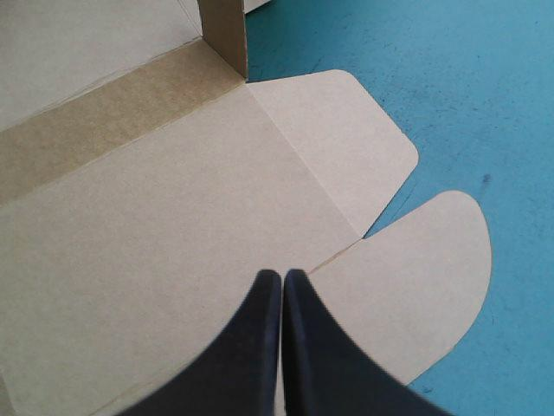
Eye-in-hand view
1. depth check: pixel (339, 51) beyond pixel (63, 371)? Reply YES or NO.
YES
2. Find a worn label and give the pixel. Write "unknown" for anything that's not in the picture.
unknown
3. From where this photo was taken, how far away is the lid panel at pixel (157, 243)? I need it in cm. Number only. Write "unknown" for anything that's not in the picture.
33.3
